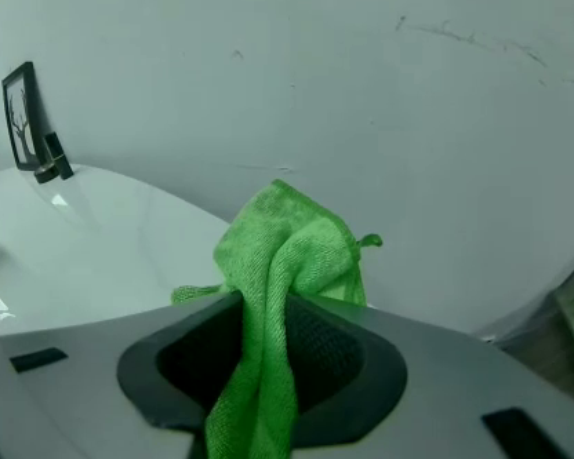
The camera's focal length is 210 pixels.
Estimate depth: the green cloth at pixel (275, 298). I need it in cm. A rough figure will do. about 11 cm
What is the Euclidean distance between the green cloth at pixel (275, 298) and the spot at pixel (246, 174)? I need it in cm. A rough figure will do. about 17 cm
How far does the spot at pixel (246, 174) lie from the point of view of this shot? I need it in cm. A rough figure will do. about 24 cm
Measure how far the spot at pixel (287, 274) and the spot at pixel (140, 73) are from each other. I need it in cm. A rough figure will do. about 26 cm
